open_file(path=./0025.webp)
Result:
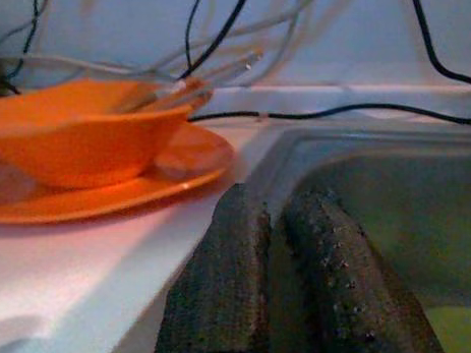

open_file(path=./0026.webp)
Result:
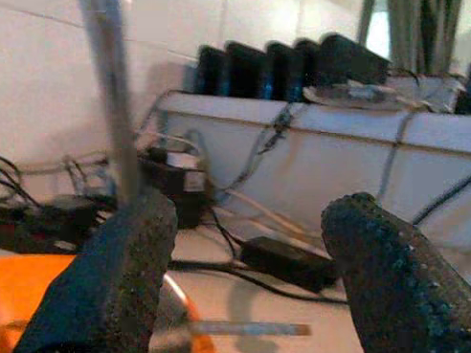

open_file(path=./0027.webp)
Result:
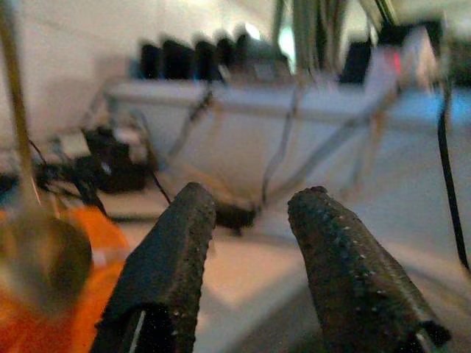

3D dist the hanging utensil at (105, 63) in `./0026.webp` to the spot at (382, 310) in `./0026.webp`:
101 mm
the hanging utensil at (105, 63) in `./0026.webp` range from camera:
117 mm
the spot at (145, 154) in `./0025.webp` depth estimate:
292 mm
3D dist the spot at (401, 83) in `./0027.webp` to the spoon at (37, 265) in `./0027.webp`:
402 mm
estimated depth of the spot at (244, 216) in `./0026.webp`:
643 mm
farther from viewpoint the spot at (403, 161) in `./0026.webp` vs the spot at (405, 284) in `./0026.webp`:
the spot at (403, 161) in `./0026.webp`
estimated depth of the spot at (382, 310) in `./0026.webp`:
74 mm
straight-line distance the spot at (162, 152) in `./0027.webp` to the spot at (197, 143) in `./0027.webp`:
110 mm
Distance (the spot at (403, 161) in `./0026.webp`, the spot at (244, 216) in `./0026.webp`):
280 mm
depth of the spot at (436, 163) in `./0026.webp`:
418 mm
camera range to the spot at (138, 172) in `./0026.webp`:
129 mm
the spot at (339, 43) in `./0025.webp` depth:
436 mm
